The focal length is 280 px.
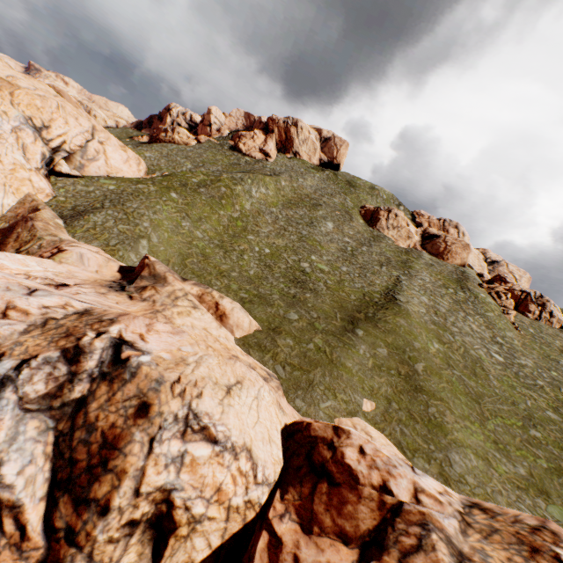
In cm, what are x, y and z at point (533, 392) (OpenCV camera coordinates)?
(2436, 1075, 2720)

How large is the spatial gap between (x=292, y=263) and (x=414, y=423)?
948 inches

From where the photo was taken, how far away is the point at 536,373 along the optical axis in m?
31.0

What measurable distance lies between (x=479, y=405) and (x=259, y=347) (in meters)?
18.5

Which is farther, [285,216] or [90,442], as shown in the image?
[285,216]

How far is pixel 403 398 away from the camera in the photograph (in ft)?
69.0

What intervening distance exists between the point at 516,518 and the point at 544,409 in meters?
21.8

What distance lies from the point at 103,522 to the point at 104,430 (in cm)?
237

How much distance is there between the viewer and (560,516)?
15633 millimetres

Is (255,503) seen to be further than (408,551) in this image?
Yes

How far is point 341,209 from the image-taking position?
63000 millimetres

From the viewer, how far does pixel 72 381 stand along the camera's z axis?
9.70 meters

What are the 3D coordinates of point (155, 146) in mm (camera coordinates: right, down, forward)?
(-29401, -31450, 65562)

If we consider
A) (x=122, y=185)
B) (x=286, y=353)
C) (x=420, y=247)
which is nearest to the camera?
(x=286, y=353)

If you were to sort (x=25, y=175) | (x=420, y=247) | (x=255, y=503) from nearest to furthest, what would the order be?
(x=255, y=503) → (x=25, y=175) → (x=420, y=247)

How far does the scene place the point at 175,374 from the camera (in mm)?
10352

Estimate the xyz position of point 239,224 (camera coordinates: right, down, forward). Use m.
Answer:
(-6.28, -8.52, 42.28)

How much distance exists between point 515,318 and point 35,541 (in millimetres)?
57135

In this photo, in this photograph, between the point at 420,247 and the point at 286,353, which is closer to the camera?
the point at 286,353

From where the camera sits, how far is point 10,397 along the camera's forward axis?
859 cm

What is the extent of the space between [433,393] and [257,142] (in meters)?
76.5

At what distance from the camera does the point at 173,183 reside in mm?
40719

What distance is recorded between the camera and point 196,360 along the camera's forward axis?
11758 mm
